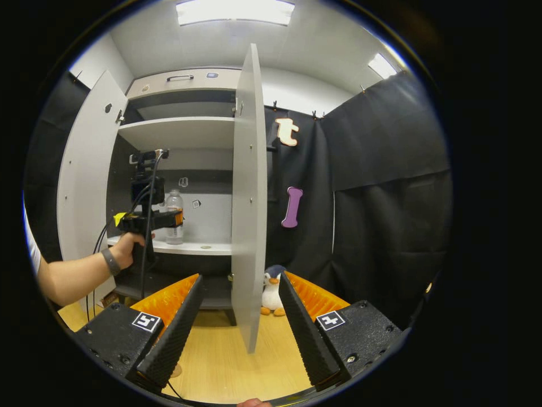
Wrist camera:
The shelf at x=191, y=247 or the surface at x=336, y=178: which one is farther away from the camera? the surface at x=336, y=178
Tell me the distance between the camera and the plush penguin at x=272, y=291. approximately 563 mm
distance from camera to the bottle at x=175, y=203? approximately 582 mm
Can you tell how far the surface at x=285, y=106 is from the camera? approximately 1204 mm
